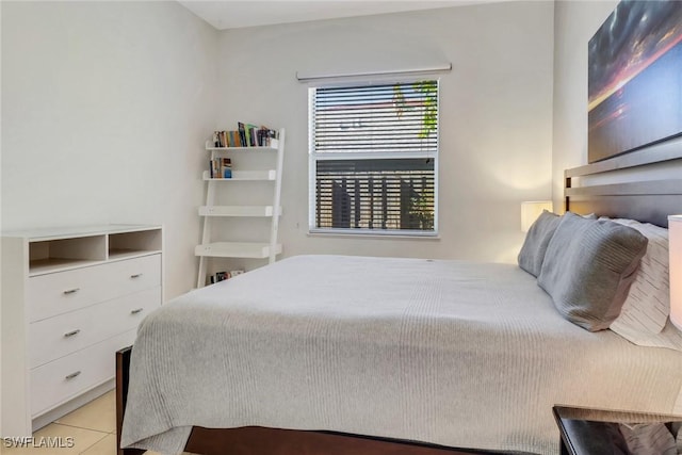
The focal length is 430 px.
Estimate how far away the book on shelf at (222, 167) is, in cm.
379.5
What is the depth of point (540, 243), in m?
2.29
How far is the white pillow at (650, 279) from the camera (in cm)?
123.8
